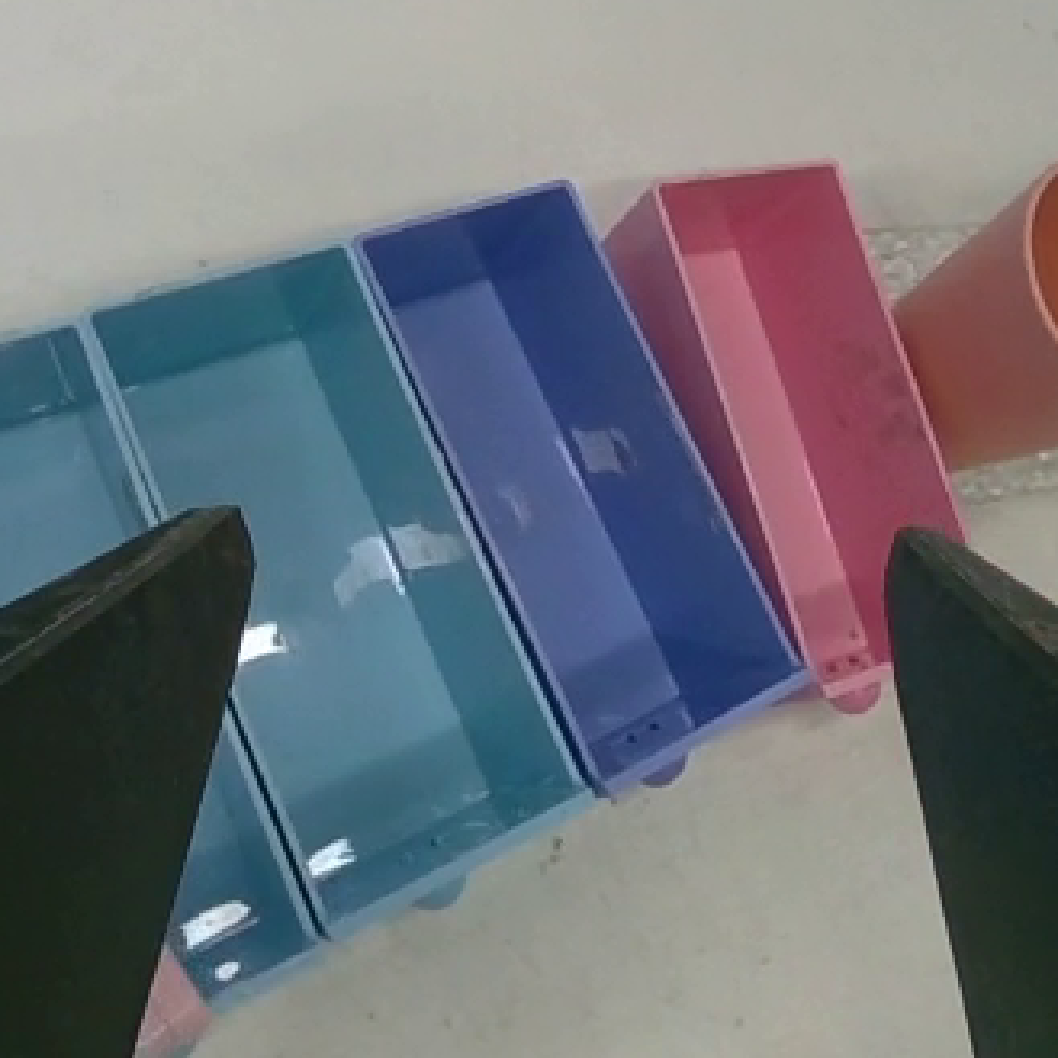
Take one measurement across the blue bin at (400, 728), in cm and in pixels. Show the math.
Actual size ~ 16.9 cm
Opposite edges: (211, 282), (463, 877)
Apparent size = sqrt((463 - 211)**2 + (877 - 282)**2) = 646 px
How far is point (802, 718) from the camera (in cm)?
44.3
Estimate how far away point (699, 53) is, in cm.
51.6
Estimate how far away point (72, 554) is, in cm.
36.1
